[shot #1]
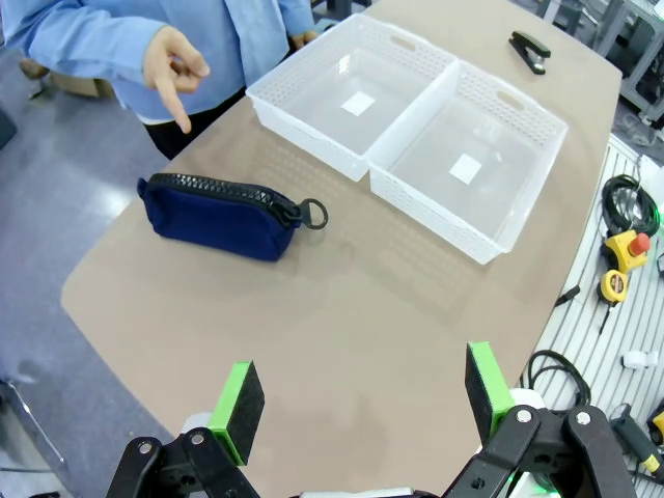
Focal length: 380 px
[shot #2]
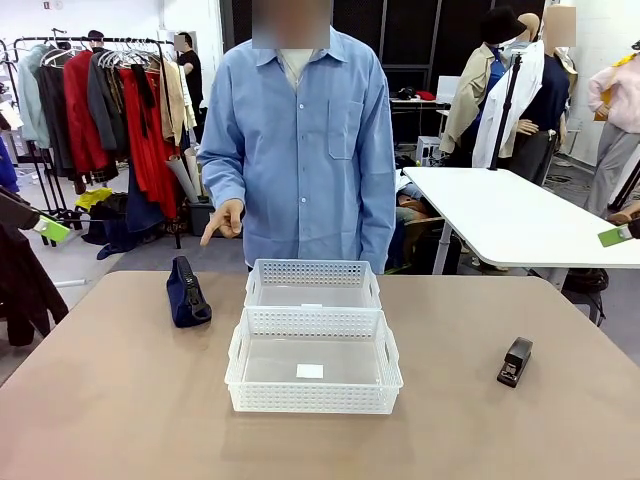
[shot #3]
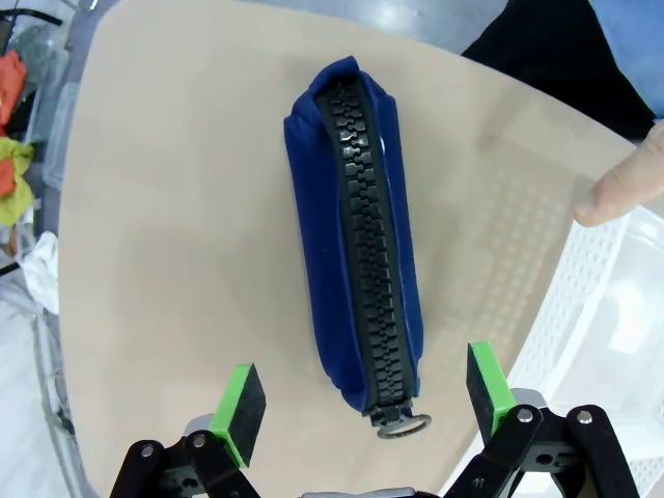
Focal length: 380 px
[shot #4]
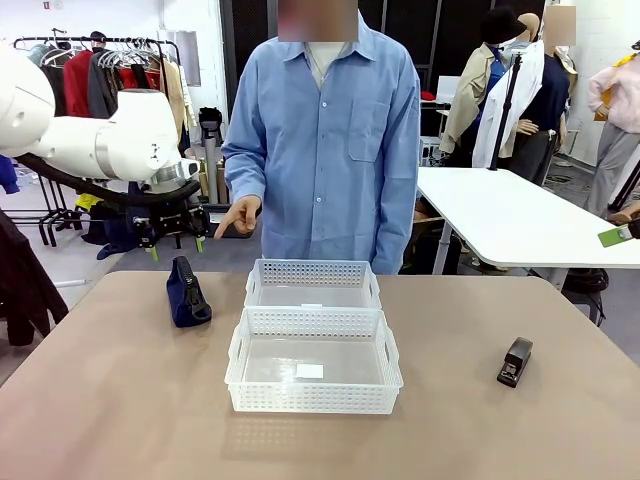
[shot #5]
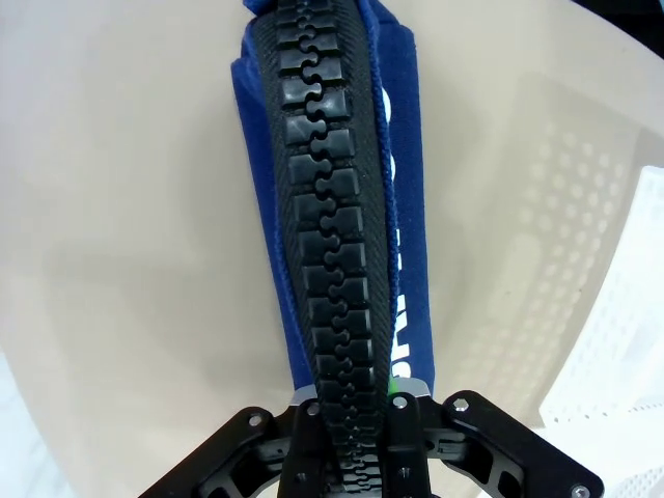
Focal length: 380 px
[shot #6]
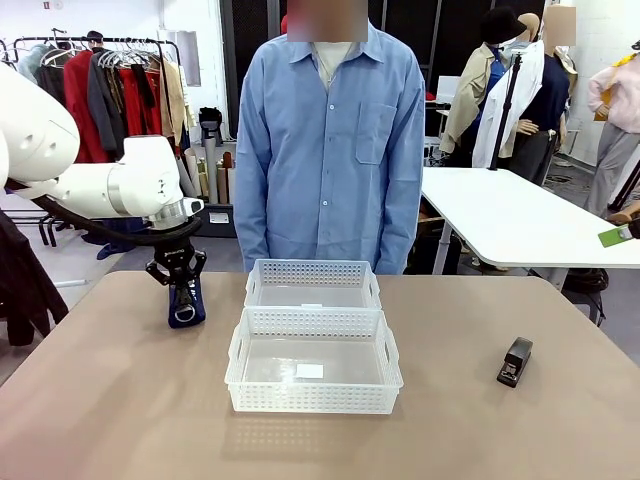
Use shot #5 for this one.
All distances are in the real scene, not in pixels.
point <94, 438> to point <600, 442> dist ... 474 mm.
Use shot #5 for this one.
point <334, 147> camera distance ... 67 mm.
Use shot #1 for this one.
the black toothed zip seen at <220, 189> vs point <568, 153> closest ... The black toothed zip seen at <220, 189>.
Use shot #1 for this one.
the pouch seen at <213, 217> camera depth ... 473 mm.
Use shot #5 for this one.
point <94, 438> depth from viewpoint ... 250 mm.
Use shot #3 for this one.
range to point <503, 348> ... 298 mm.
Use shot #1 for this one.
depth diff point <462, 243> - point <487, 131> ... -104 mm.
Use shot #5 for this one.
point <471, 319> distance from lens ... 207 mm.
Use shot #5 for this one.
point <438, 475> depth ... 264 mm.
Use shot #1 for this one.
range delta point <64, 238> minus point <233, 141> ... 954 mm.
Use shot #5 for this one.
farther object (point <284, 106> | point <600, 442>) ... Point <600, 442>.
